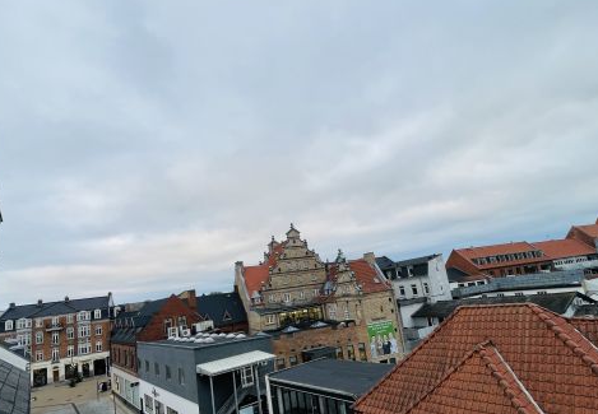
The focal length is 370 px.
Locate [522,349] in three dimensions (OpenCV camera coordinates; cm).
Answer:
(571, 374, 969)

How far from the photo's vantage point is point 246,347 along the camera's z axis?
1005 inches

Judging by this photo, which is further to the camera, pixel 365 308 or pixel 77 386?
pixel 77 386

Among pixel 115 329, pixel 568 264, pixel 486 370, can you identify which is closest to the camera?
pixel 486 370

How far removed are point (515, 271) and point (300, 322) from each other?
59073 millimetres

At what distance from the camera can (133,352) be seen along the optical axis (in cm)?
3474

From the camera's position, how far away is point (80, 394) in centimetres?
4288

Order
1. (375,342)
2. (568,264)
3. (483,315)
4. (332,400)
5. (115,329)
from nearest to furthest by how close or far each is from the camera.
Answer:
(483,315)
(332,400)
(375,342)
(115,329)
(568,264)

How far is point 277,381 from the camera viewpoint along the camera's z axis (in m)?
16.9

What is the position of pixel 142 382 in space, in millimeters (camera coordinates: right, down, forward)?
(-13965, 15751, 30984)

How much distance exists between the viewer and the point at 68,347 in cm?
5305

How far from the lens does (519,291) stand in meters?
52.4

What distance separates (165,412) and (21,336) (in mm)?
39882

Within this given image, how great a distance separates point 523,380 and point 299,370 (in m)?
11.4

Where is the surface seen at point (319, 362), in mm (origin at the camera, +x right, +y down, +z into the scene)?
(1068, 8578, 19731)

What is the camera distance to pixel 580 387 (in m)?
8.24

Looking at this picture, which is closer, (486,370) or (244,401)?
(486,370)

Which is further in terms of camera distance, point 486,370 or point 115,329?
point 115,329

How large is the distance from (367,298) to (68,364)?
46095 millimetres

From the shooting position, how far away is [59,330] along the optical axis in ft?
174

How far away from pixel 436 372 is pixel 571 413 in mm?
3482

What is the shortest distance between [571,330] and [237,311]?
1515 inches

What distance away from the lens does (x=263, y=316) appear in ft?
128
